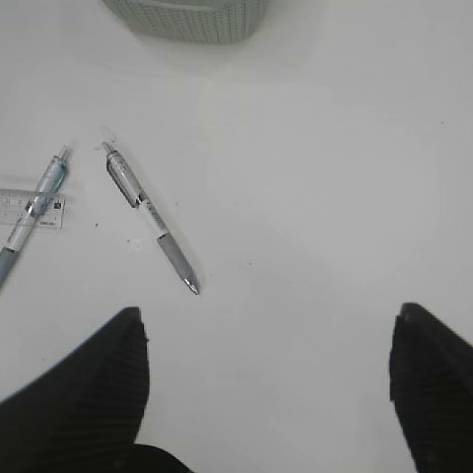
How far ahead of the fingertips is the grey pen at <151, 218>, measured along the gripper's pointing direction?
26.6 cm
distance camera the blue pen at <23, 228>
39.6 cm
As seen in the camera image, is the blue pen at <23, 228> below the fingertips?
No
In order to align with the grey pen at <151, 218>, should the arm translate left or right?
Left
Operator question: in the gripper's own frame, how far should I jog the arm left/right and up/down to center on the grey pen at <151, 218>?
Left 9.1 cm, down 9.2 cm
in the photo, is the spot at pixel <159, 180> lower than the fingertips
No
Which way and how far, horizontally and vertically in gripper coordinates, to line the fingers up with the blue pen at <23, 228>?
Left 19.4 cm, down 9.8 cm
